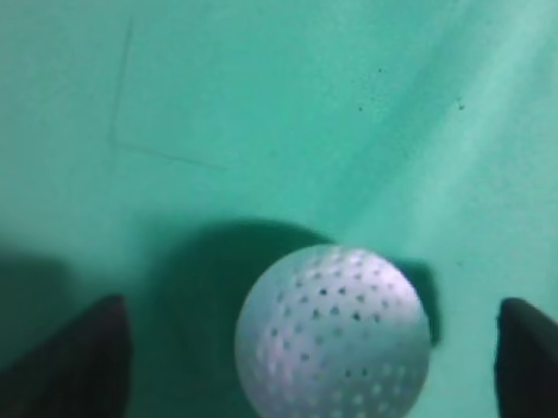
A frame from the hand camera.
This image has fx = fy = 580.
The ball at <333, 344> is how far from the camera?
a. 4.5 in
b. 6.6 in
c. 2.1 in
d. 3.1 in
a. 4.5 in
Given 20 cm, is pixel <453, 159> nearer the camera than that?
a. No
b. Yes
b. Yes
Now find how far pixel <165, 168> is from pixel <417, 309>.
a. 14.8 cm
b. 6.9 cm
b. 6.9 cm
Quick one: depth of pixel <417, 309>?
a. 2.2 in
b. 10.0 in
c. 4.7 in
c. 4.7 in
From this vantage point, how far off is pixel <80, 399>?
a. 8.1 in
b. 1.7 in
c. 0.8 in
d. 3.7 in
d. 3.7 in
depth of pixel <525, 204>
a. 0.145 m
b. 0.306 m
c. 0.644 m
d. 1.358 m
a. 0.145 m
